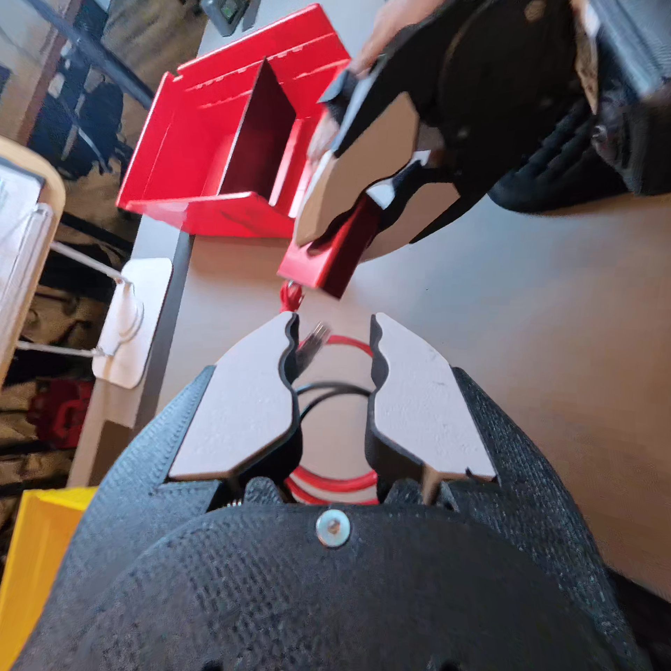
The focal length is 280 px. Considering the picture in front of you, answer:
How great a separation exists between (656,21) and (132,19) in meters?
5.28

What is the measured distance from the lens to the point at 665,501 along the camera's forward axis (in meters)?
0.17

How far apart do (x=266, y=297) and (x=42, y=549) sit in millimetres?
407

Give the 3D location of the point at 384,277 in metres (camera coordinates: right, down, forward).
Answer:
(0.051, -0.061, 0.296)

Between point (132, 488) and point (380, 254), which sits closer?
point (132, 488)

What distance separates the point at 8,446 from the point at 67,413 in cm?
29.1

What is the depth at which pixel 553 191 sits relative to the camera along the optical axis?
0.23m

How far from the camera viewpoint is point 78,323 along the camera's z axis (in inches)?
83.02

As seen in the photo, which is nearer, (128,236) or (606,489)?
(606,489)

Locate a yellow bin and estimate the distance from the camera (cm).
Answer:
(38, 537), 33.9 cm

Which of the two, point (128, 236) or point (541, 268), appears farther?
point (128, 236)

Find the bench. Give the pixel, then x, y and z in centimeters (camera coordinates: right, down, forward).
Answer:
[507, 327], at (14.3, -0.7, 23.4)

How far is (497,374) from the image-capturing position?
23.0 centimetres

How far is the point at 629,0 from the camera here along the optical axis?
3.29 inches

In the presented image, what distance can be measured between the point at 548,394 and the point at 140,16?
5.13m

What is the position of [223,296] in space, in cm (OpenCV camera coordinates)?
(-16.2, -5.6, 40.7)

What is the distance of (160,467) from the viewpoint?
0.206ft

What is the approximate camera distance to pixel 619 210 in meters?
0.22

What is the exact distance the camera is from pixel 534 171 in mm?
232

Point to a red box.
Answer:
(233,146)
